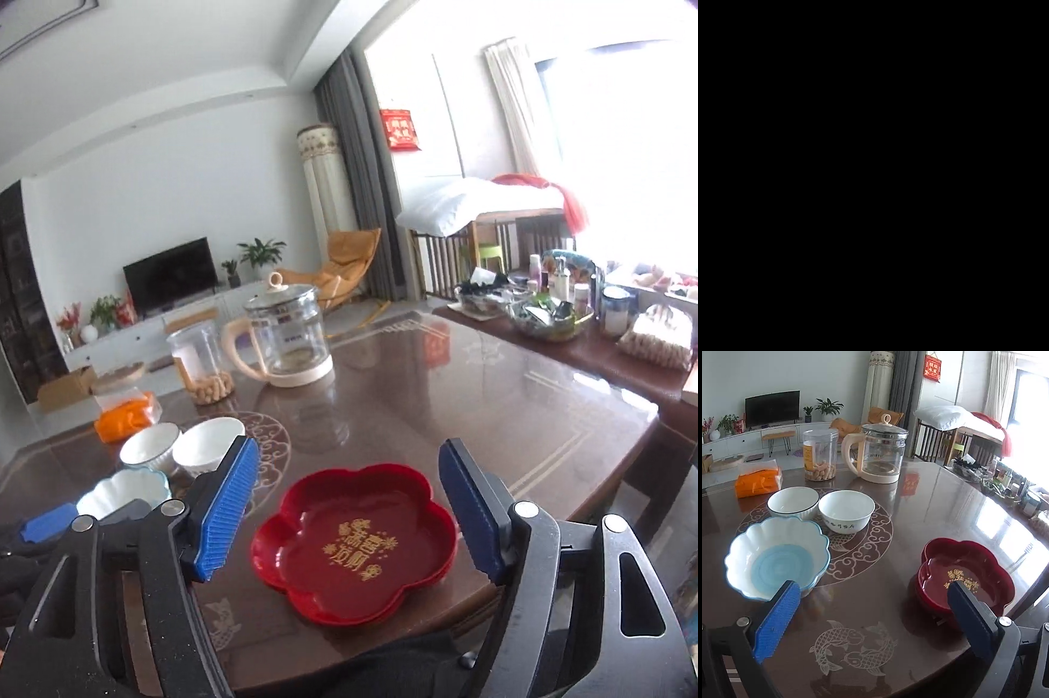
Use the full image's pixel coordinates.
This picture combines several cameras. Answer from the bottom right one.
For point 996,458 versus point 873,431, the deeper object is point 996,458.
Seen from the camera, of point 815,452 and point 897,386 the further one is point 897,386.
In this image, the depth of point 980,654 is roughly 0.06 m.
